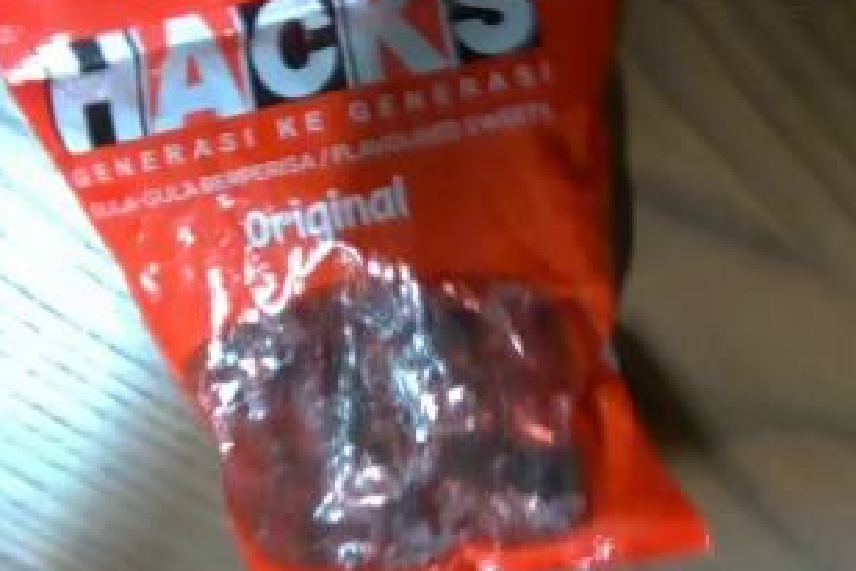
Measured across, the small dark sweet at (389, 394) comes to 7.2 cm.
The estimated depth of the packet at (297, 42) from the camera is 15.2 cm.
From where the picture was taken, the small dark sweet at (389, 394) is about 17.4 cm away.
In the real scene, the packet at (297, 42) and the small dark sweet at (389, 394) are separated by 6.6 cm, point to point.
